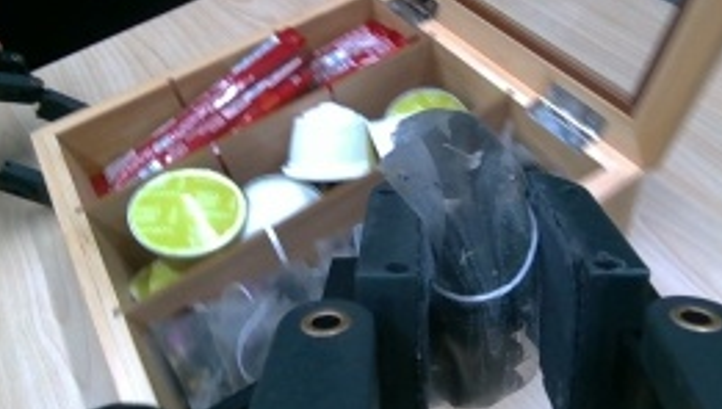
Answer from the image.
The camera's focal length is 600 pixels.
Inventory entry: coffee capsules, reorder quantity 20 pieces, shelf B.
Input: Not the pixel distance, the real one: how far is the spot located at (466, 250) from the spot at (449, 48) (mm)? Tell me briefly.
Output: Somewhere around 266 mm.
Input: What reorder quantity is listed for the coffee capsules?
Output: The listed reorder quantity is 20 pieces.
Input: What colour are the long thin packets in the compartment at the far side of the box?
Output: Red
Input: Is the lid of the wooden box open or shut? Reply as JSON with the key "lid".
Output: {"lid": "open"}
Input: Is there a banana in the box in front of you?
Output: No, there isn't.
Input: Depth estimate for the spot located at (466, 250), please. (in mm) Tell me briefly.
Output: 87 mm.
